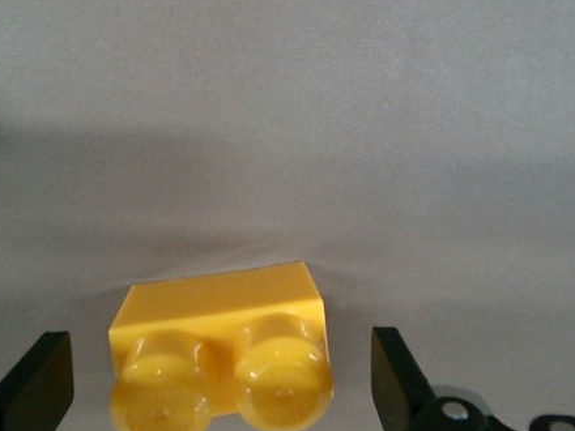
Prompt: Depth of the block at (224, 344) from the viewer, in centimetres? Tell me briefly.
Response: The block at (224, 344) lies at roughly 14.5 centimetres from the camera.

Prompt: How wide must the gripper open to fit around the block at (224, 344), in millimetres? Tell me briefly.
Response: The estimated width of the block at (224, 344) is 57 millimetres.

